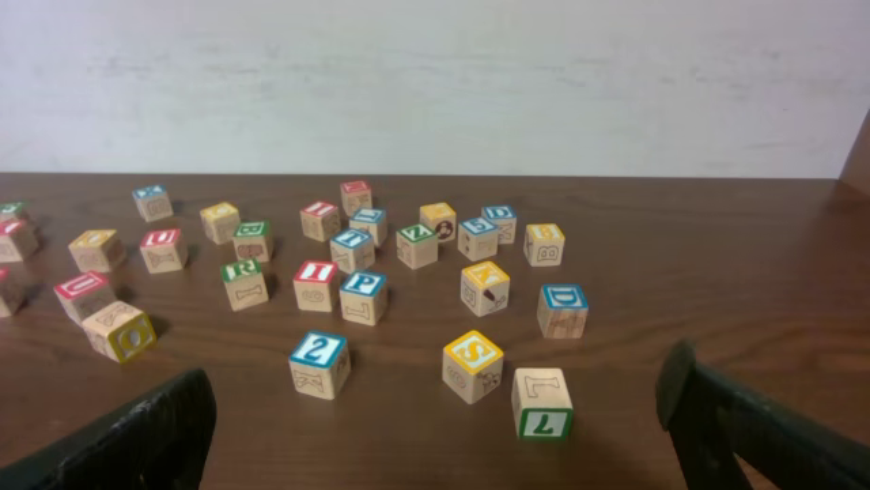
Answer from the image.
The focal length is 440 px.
To make the red-lettered cube seen at (x=161, y=247)'s bounding box enclose the green-faced cube seen at (x=538, y=395) as well, do you extend it on the left or right side?
right
Looking at a see-through print of this image from behind, is the red-lettered cube seen at (x=161, y=247) to the left or right of the yellow-faced cube seen at (x=484, y=285)?
right
If you scatter-plot the objects' pixel coordinates on matplotlib's default y-up axes without inverting them, which of the yellow-faced cube seen at (x=484, y=285) or the green-faced cube seen at (x=538, y=395) is plotted higher?
the green-faced cube
If an editor dragged the two together until they overlapped, respecting occlusion by depth, which of the green-faced cube seen at (x=538, y=395) or the red-lettered cube seen at (x=161, y=247) would stay fully visible?
the green-faced cube
